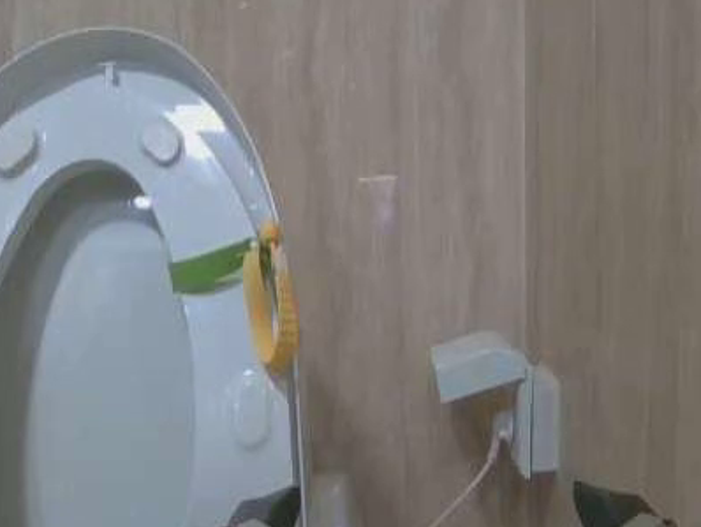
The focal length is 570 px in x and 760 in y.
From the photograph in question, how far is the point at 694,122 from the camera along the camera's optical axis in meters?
0.405

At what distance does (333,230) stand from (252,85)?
18.2 centimetres

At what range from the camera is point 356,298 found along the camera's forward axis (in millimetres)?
788

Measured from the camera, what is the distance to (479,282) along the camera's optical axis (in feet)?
2.526

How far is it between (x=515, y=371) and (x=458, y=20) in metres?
0.382

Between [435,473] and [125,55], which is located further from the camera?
[435,473]

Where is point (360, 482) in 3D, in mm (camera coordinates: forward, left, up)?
(776, -16, -226)

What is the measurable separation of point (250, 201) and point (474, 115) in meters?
0.382

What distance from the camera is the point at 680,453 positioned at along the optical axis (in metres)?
0.401

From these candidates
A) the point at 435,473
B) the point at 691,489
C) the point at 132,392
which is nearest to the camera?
the point at 691,489

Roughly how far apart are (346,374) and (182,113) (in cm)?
34.8

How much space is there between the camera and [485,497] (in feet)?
2.467

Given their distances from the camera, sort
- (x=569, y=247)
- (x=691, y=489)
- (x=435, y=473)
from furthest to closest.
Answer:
(x=435, y=473) → (x=569, y=247) → (x=691, y=489)

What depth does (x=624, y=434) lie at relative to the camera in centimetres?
49.4

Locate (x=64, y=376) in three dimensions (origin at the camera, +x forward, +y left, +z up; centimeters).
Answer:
(55.8, 26.2, -8.0)

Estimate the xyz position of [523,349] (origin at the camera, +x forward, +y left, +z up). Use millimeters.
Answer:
(760, -241, -89)

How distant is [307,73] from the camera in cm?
80.4

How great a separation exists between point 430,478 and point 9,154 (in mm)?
548

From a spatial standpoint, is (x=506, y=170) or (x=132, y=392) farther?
(x=506, y=170)

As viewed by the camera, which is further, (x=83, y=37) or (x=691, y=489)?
(x=83, y=37)

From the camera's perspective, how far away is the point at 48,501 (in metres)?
0.544

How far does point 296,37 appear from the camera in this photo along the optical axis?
0.804m

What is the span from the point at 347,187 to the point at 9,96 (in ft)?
1.248
